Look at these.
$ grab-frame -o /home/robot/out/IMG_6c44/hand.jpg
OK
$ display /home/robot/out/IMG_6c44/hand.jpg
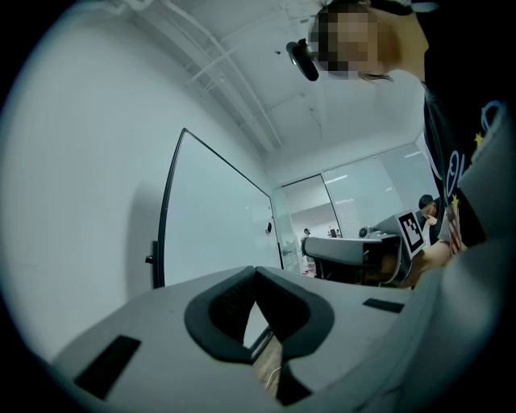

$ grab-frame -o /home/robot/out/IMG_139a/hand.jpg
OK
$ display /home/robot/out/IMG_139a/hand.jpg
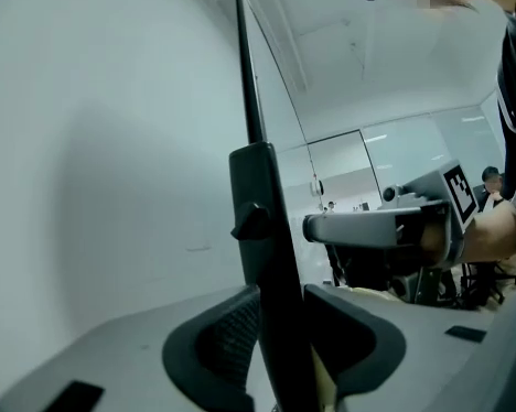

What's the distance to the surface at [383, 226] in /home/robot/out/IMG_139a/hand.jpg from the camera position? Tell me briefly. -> Close to 11 cm.
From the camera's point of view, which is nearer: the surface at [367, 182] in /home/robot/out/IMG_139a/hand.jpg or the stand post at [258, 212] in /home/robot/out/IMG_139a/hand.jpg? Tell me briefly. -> The stand post at [258, 212] in /home/robot/out/IMG_139a/hand.jpg, by the look of it.
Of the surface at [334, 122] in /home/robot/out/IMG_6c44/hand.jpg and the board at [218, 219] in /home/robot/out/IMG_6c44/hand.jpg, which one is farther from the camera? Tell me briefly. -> I'd go with the surface at [334, 122] in /home/robot/out/IMG_6c44/hand.jpg.
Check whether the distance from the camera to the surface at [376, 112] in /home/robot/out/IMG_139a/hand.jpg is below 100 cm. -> no
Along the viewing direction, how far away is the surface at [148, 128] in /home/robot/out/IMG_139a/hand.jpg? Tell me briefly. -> About 45 cm from the camera.
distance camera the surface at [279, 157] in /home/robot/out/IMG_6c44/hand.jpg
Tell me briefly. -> Roughly 277 cm.
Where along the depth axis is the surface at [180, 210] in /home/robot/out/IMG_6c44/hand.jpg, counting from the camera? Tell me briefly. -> 38 cm from the camera.
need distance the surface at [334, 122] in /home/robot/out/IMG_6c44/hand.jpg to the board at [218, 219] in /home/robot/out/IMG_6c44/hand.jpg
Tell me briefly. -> About 338 cm apart.
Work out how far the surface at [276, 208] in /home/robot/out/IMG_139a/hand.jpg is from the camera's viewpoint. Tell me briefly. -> 11 cm, roughly.
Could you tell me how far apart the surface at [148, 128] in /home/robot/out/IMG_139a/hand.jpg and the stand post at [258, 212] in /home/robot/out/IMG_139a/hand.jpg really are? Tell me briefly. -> About 55 cm.
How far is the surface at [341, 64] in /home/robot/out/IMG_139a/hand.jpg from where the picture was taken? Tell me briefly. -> Somewhere near 201 cm.
